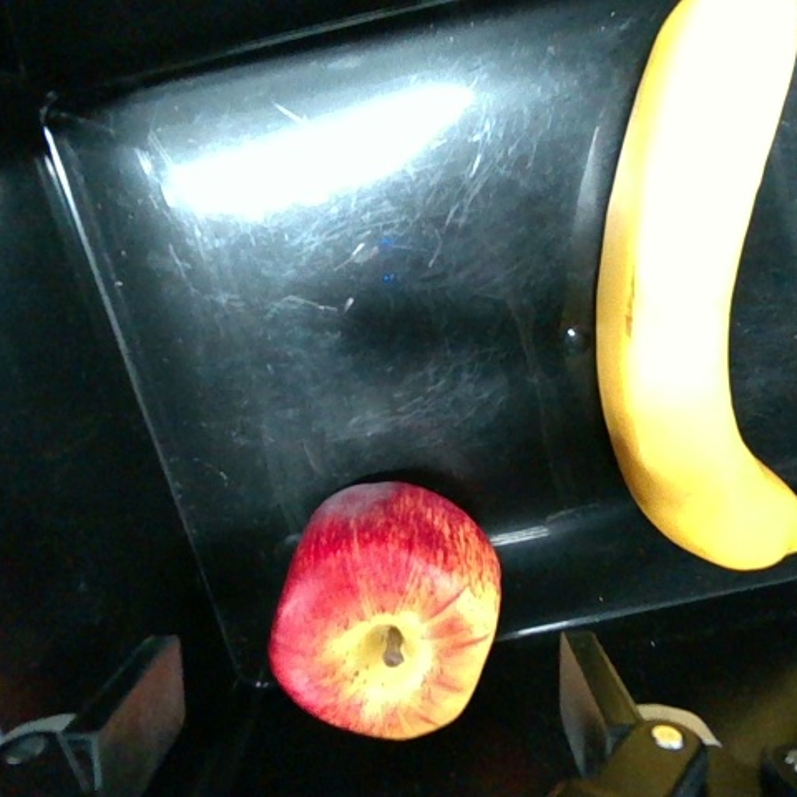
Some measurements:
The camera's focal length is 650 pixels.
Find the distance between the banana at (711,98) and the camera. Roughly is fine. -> 168 mm
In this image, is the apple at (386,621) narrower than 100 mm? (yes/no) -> Yes
